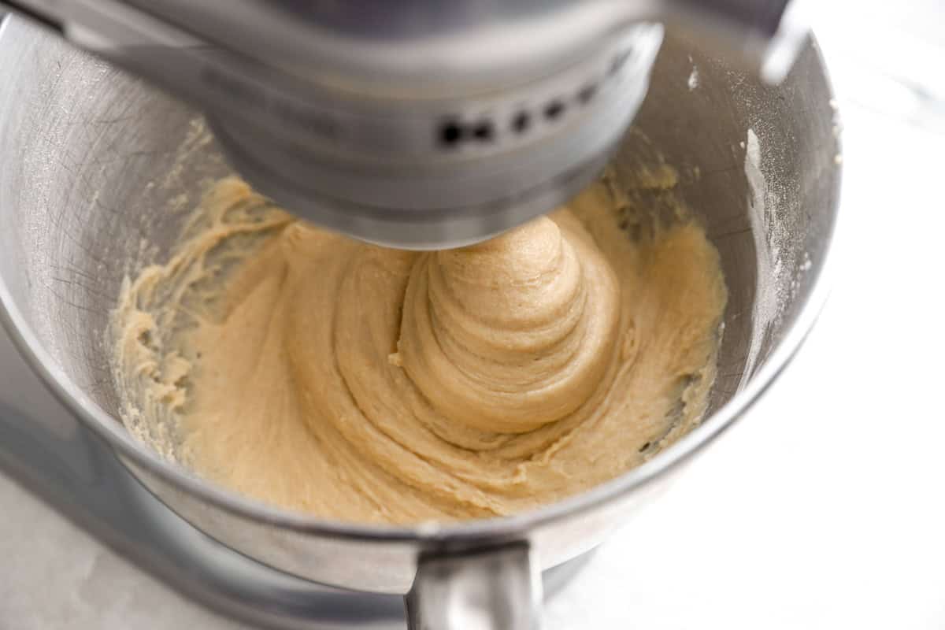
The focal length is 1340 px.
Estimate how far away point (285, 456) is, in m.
0.39
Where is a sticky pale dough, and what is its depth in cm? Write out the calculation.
Pixel: (416, 358)
Opposite edges: (118, 368), (713, 349)
Span in pixels = √((713 - 118)² + (368 - 349)²) = 595 px
True span ≈ 17.5 cm
Distance = focal length · true span / span in pixels = 1340 · 17.5 / 595 = 39.4 cm
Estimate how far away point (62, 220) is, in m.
0.35
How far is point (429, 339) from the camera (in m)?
0.39
